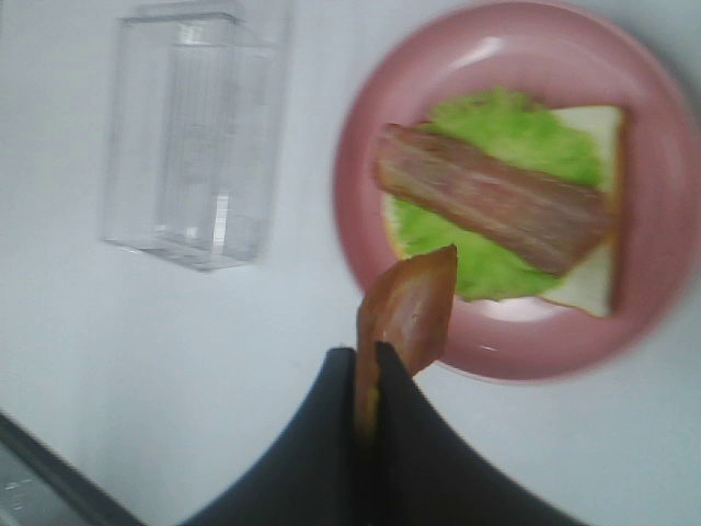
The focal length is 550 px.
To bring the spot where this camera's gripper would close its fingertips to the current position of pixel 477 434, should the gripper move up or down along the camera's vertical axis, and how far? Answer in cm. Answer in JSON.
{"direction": "down", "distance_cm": 8.4}

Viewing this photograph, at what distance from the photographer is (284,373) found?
410 mm

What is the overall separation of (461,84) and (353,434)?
28.9 centimetres

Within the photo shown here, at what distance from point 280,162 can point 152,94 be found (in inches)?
6.52

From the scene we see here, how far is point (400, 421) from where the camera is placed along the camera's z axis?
8.6 centimetres

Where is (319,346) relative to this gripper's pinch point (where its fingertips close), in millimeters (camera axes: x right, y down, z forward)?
(-23, 44, 273)

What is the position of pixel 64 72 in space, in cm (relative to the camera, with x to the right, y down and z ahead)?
(-30.1, -17.8, 58.1)

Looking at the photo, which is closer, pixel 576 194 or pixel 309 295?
pixel 576 194

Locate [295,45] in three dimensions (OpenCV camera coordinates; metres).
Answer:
(-0.042, -0.149, 0.416)

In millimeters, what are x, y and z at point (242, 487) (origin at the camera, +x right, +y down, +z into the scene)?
(-14, 31, 70)

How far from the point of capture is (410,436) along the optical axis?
8.1 cm

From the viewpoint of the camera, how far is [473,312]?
327mm

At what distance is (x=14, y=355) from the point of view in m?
0.613

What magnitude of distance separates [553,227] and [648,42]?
0.370ft

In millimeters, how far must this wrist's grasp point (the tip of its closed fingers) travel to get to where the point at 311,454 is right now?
44

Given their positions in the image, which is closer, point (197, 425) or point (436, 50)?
point (436, 50)

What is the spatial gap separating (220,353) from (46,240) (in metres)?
0.276

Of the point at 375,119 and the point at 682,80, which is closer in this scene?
the point at 682,80

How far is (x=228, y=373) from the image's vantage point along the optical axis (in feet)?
1.444

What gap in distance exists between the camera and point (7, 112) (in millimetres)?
639

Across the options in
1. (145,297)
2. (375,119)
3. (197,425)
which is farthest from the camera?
(145,297)

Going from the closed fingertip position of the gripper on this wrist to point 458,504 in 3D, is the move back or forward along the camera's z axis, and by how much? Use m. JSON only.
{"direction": "back", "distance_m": 0.057}

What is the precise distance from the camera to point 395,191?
1.079ft

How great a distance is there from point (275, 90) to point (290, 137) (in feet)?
0.133

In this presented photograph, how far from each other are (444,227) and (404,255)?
3.2 cm

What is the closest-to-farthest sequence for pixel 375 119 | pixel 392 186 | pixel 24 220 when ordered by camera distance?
pixel 392 186
pixel 375 119
pixel 24 220

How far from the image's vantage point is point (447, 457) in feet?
0.247
